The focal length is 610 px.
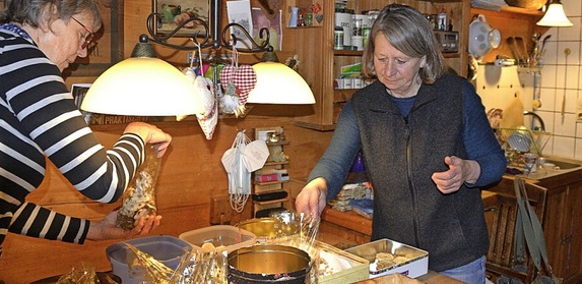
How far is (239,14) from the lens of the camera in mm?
2674

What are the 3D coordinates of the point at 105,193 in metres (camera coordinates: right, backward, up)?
(-0.41, -1.35, -0.11)

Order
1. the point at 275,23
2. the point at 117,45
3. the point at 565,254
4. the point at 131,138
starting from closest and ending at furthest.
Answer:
the point at 131,138, the point at 117,45, the point at 275,23, the point at 565,254

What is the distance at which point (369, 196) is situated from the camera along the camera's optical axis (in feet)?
9.76

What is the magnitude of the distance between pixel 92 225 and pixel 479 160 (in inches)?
45.4

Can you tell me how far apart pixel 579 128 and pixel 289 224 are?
313 cm

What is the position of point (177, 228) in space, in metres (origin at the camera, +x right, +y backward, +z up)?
(-0.49, -2.61, -0.37)

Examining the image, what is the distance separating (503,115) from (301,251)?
320cm

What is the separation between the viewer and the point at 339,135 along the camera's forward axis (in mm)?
2043

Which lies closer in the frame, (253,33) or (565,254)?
(253,33)

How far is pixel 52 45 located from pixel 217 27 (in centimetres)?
41

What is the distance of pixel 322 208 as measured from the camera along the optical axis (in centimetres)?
180

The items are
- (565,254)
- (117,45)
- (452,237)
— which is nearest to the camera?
(452,237)

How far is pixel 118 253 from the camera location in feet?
5.58

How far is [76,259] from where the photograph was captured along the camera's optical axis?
7.80 feet

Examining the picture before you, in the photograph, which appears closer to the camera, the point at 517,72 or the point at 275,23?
the point at 275,23

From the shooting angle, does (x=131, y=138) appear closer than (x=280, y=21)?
Yes

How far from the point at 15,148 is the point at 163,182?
1215 mm

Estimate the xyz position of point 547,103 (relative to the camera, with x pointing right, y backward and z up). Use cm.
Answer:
(182, -426, 27)

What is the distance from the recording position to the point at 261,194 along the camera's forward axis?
2804 millimetres

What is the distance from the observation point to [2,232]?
57.6 inches

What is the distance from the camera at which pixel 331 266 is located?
1517 millimetres

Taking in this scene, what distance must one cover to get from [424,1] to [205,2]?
1.30 meters
